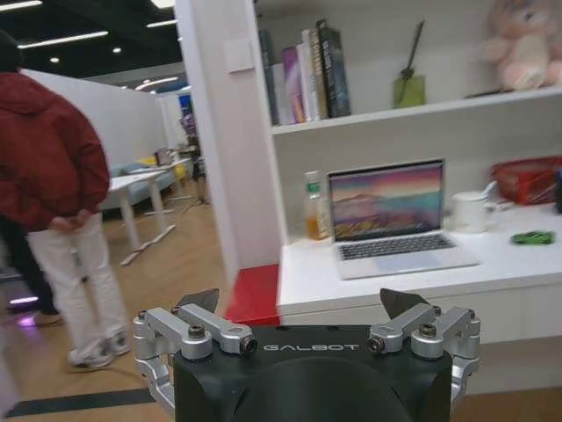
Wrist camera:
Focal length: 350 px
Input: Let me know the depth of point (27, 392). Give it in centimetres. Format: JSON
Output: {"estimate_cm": 170.1}
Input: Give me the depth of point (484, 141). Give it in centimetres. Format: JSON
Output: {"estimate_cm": 116.5}
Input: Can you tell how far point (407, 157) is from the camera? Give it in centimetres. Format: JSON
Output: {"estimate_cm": 118.7}
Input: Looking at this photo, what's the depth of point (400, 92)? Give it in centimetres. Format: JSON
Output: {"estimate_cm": 109.5}
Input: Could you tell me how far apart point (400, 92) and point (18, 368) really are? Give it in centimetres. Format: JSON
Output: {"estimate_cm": 235.8}
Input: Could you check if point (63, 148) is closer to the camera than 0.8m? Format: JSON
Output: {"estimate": false}
